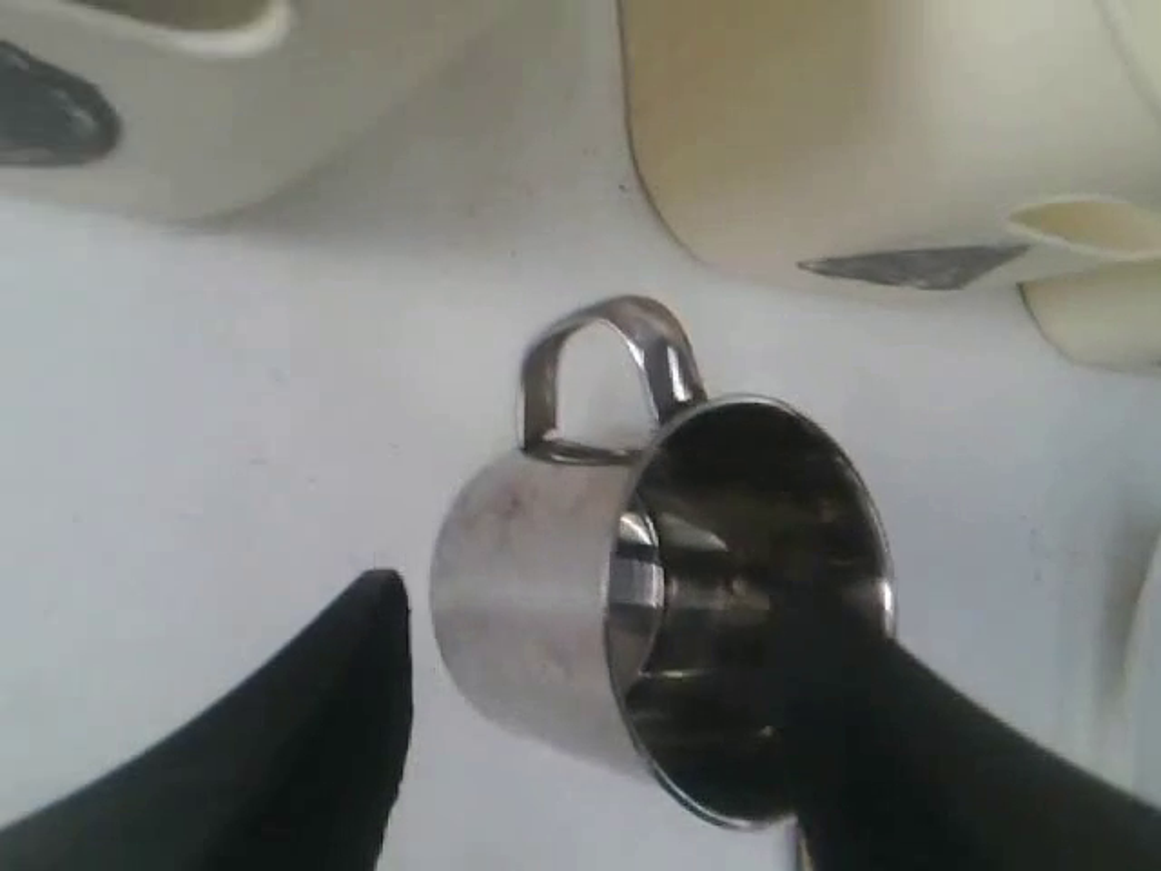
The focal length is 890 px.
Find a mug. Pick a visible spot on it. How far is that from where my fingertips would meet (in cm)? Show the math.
Where the fingertips would meet: pixel (589, 633), depth ≈ 12.0 cm
Mug: pixel (594, 603), depth ≈ 17.2 cm
Ahead = object depth - fingertip depth = 17.2 - 12.0 = 5.2 cm
Right of the fingertips ≈ 0.2 cm
Down from the fingertips ≈ 0.8 cm
Distance = √(ahead² + right² + down²) = √(5.2² + 0.2² + 0.8²) = 5.3 cm
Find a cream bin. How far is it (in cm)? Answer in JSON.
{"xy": [147, 107], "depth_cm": 14.0}
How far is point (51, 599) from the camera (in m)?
0.186
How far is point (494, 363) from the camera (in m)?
0.256
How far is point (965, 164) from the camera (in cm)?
19.2
